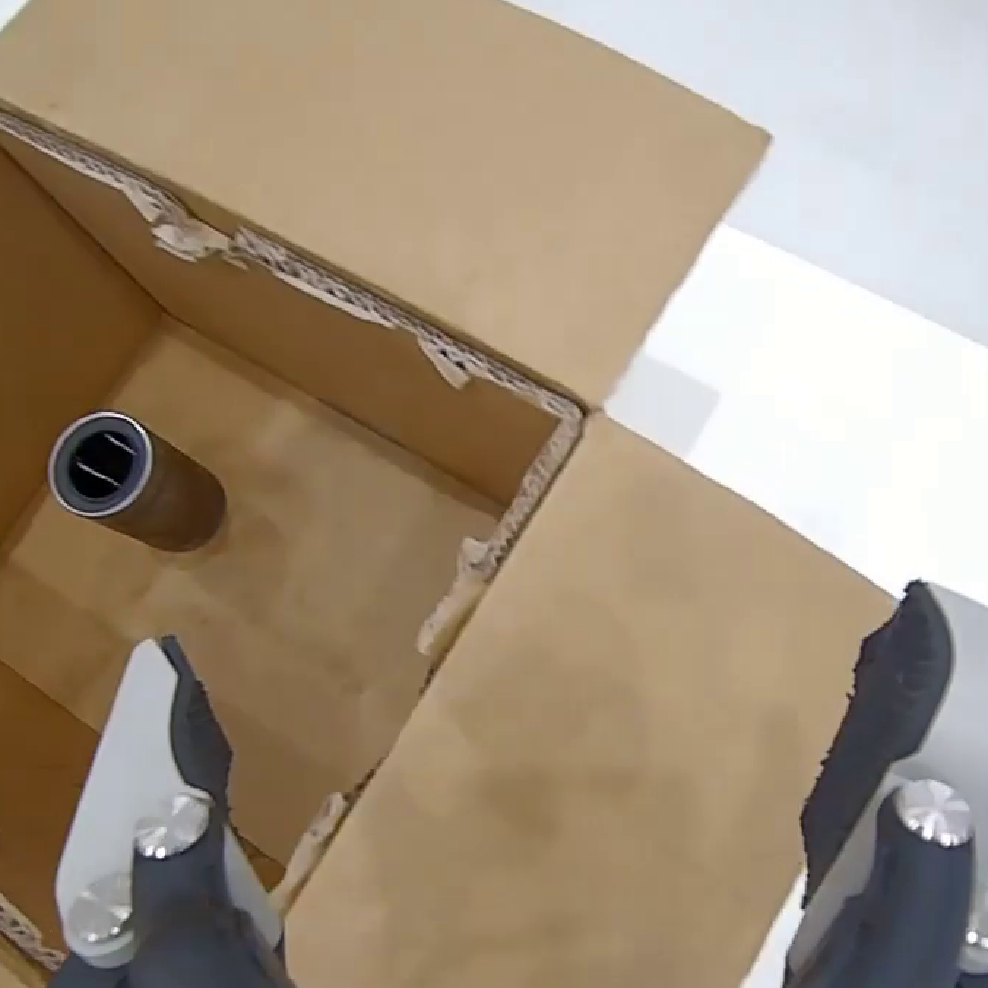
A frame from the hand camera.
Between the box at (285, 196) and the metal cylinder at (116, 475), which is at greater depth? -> metal cylinder
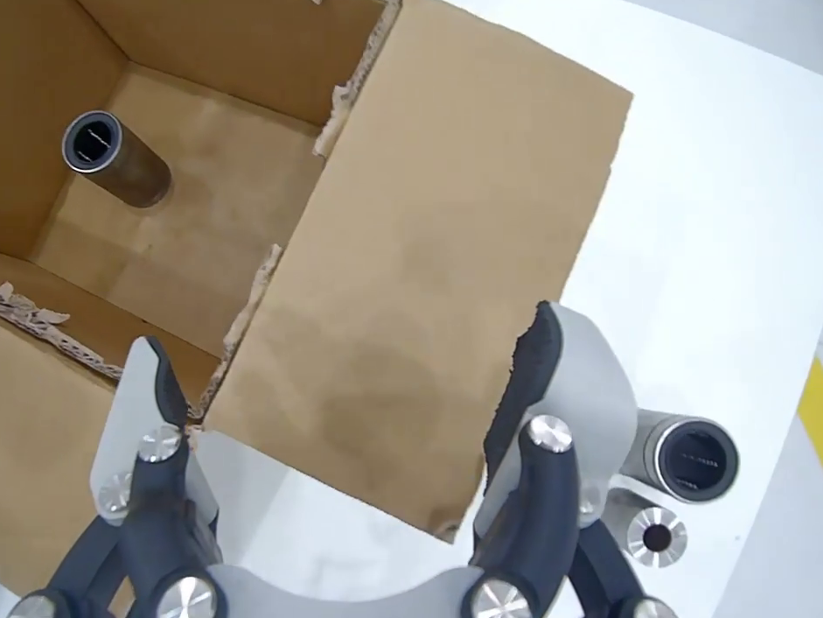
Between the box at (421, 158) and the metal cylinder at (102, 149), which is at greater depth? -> metal cylinder
